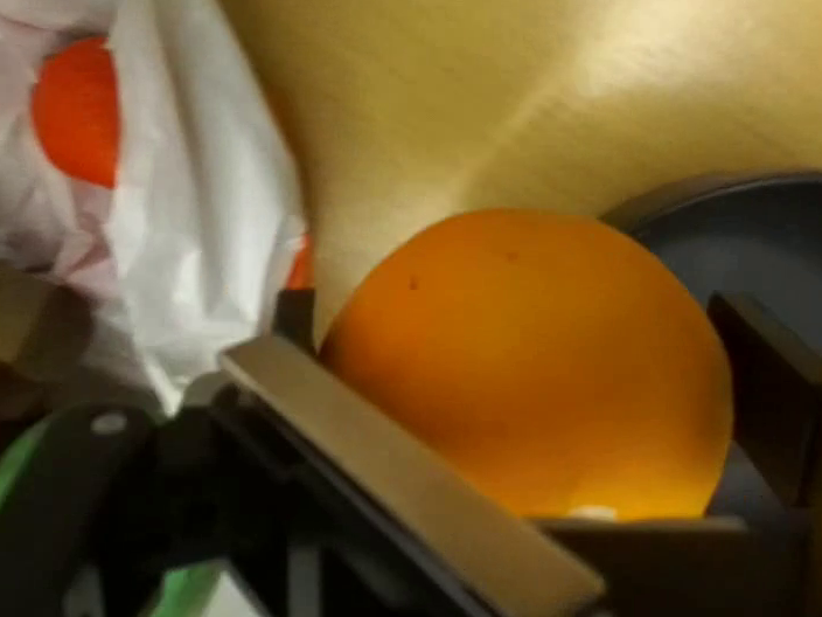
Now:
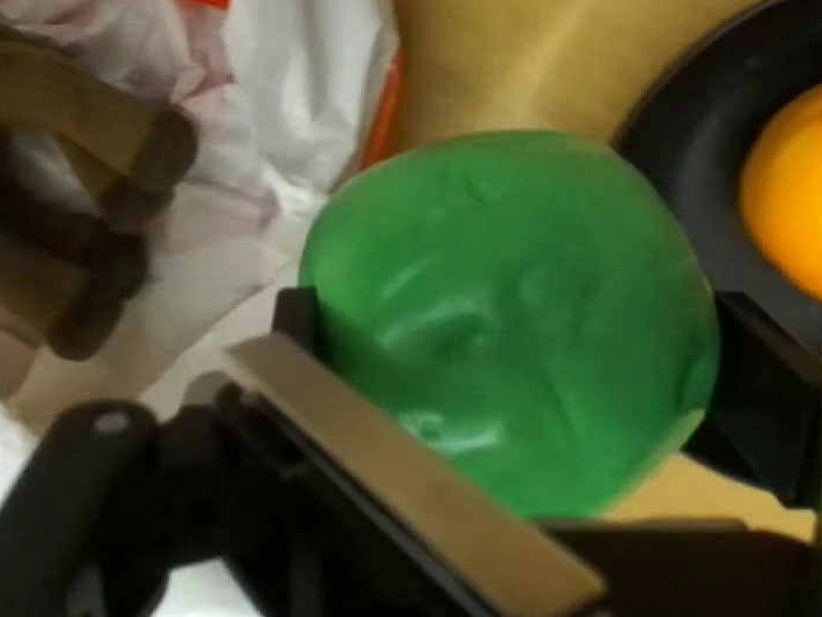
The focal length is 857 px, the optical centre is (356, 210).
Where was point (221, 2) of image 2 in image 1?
[107, 185]
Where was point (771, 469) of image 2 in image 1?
on the gripper
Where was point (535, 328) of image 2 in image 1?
out of view
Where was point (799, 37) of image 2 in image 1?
[697, 210]
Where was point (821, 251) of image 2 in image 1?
hidden
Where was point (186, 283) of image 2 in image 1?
hidden
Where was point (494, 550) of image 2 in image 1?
on the gripper
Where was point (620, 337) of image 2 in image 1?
out of view
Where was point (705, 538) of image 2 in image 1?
on the gripper
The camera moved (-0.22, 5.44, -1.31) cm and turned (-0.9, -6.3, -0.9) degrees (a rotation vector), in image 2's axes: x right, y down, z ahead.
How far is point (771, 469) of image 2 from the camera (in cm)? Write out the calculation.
Same point in image 1: it moves with the camera, so can't triangulate
Depth by eye ~ 13.7 cm
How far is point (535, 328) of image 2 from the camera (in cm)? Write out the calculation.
Same point in image 1: out of view, so can't triangulate
Depth by eye ~ 13.6 cm
